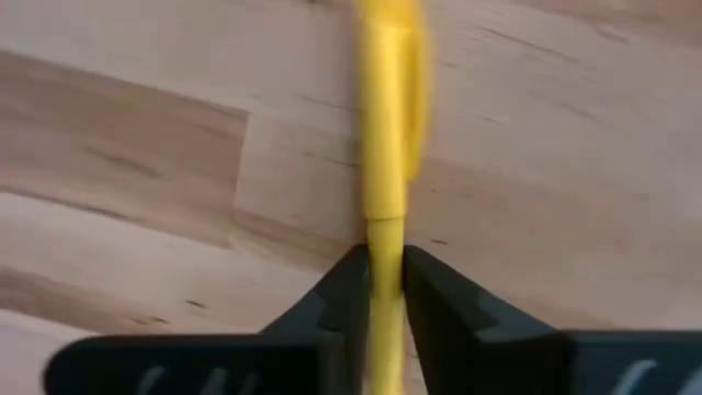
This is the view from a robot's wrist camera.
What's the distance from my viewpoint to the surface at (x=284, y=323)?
61 millimeters
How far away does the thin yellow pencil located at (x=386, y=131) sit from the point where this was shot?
85 millimeters
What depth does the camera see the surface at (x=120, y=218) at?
102 millimeters
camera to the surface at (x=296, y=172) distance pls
97 millimeters
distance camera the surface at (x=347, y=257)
93 millimeters
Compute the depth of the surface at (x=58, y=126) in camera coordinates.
96 millimeters
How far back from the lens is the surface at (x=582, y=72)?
88 millimeters
